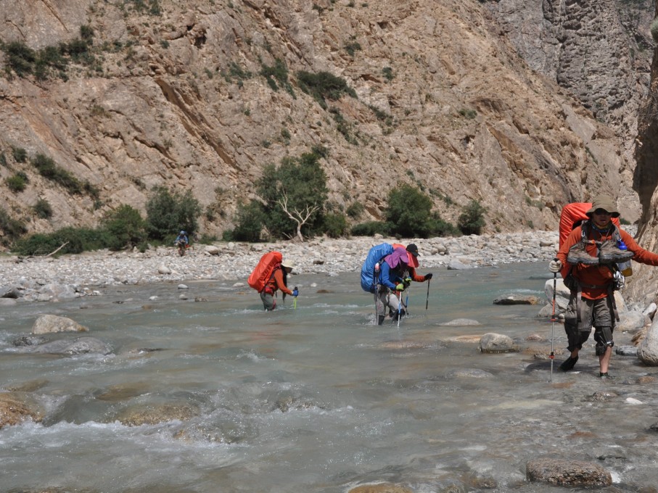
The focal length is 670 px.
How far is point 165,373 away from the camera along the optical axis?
752cm

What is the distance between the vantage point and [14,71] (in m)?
31.3

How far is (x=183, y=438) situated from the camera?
207 inches

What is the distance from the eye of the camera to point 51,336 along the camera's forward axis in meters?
10.0

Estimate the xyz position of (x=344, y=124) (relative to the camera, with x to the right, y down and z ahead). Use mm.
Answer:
(1053, -8050, 43928)

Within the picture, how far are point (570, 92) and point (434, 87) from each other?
28.9 metres

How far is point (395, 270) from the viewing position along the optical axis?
1042cm

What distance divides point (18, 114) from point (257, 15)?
19.1 meters

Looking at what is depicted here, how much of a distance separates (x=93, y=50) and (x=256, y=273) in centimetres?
2697

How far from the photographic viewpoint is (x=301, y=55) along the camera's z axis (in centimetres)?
4699

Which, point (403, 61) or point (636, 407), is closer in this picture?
point (636, 407)

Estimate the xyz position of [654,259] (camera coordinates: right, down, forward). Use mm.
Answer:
(3061, 119, 6250)

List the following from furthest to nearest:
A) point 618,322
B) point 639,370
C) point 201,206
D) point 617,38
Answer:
point 617,38 → point 201,206 → point 618,322 → point 639,370

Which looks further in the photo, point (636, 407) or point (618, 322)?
point (618, 322)

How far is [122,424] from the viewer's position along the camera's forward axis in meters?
5.67

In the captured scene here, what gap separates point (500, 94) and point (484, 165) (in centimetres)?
769

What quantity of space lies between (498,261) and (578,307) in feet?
69.7

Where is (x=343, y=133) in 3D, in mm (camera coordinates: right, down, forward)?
(942, -7359, 43242)

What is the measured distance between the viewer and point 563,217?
7.44 metres

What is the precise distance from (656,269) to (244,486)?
25.9ft

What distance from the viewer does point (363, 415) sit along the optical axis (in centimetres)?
581

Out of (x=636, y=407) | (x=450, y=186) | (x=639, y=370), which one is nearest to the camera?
(x=636, y=407)

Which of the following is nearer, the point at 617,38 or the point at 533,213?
the point at 533,213
